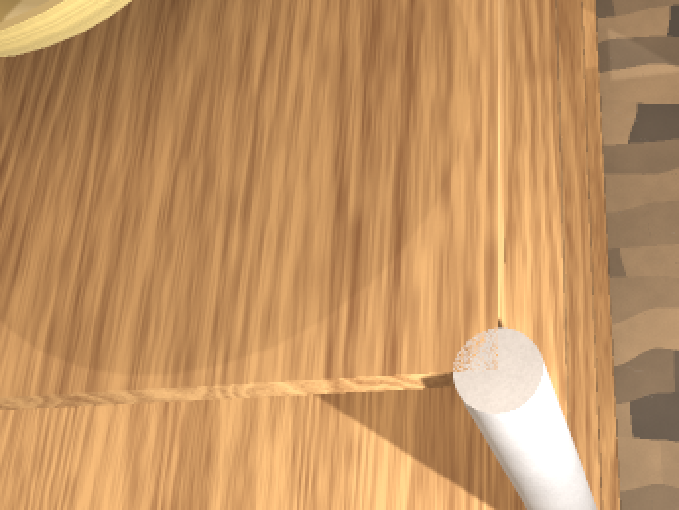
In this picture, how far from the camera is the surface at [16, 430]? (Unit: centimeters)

Roughly 44.1 centimetres.

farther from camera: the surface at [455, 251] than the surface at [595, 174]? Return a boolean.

false

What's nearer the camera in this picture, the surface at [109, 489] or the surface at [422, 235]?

The surface at [422, 235] is closer.

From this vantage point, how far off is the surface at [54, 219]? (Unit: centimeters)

29.8 centimetres from the camera.

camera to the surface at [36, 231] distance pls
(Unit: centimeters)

Looks like 29.8 centimetres.

